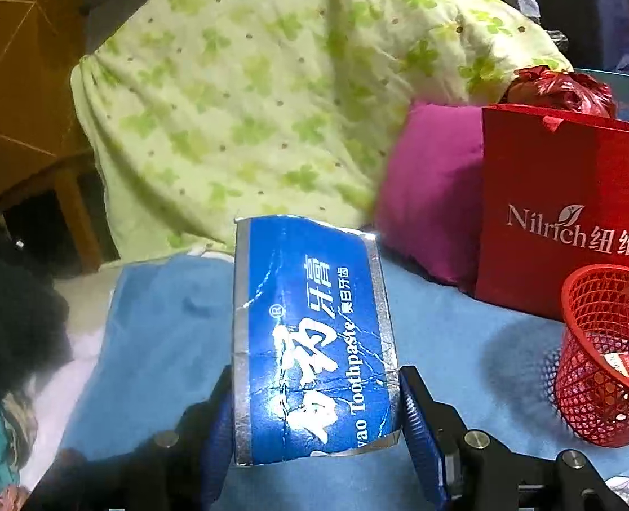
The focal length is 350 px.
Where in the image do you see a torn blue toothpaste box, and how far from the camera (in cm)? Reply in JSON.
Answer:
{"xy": [310, 338], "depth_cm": 10.7}

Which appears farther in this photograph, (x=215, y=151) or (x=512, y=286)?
(x=215, y=151)

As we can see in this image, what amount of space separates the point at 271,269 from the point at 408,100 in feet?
2.869

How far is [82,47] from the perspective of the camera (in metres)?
0.934

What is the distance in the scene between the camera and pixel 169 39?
928mm

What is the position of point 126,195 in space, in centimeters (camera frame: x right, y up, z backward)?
(-64.1, 21.5, -105.0)

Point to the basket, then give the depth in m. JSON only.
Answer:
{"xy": [594, 383], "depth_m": 0.243}

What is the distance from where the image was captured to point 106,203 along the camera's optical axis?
41.34 inches

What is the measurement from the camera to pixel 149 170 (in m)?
0.950

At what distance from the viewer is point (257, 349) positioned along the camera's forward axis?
0.336 ft

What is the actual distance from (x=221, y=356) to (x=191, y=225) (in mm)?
562

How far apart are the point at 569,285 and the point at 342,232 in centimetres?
34.7

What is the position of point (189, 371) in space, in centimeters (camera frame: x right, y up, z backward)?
(-21.3, -19.3, -53.4)

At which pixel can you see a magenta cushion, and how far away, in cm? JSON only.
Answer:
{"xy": [431, 186], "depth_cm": 62.1}

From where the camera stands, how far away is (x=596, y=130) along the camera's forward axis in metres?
0.286

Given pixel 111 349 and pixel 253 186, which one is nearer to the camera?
pixel 111 349

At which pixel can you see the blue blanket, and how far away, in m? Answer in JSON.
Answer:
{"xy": [160, 327], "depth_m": 0.673}

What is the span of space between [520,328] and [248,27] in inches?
44.57

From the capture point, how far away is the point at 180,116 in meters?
0.990

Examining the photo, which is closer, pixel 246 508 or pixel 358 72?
pixel 246 508

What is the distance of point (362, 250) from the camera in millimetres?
130

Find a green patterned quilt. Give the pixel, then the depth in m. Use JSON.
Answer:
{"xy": [273, 67], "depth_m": 1.003}
